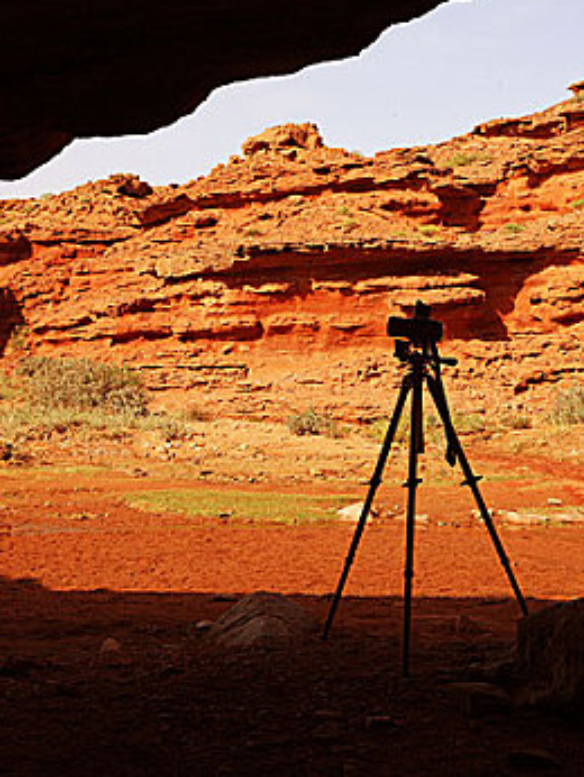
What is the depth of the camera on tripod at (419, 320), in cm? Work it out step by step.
Opposite edges: (386, 324), (442, 324)
Actual span ≈ 36.0 cm
Span in the image = 442 − 386 = 56 px
Focal length ≈ 780 px
Depth = focal length × actual span ÷ span in the image = 780 × 36.0 ÷ 56 = 501.4 cm
